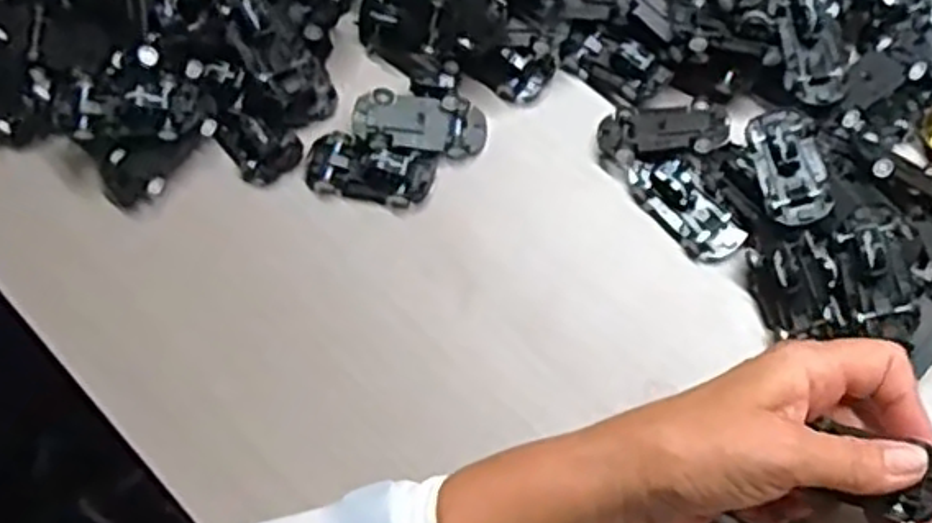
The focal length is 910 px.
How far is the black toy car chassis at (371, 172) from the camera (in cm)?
45.6
